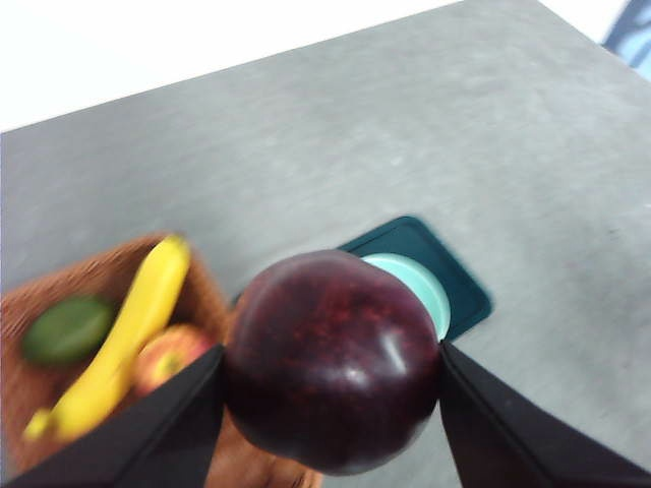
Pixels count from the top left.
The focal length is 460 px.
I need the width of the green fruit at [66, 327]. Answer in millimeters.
54
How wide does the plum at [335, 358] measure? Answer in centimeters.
5.1
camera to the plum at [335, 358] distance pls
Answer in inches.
3.9
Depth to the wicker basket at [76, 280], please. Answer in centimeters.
43.1
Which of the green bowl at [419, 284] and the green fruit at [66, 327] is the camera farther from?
green bowl
